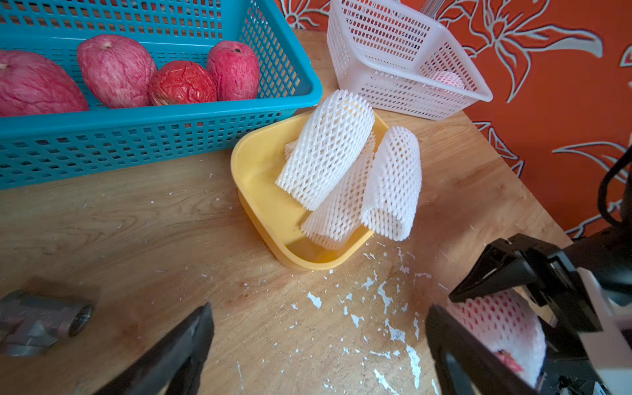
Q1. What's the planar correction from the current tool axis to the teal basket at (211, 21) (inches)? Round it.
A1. left: 7; up: 6

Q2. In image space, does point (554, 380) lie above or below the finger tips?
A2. Below

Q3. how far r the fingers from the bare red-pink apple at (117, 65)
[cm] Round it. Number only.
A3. 30

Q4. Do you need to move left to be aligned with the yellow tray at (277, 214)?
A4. Yes

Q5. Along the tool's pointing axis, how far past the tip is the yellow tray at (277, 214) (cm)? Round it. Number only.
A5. 17

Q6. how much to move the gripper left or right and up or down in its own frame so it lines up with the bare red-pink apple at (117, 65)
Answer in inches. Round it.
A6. left: 8; up: 4

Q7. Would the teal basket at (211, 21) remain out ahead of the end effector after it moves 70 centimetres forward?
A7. No

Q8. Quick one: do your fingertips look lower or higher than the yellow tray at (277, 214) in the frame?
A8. Lower

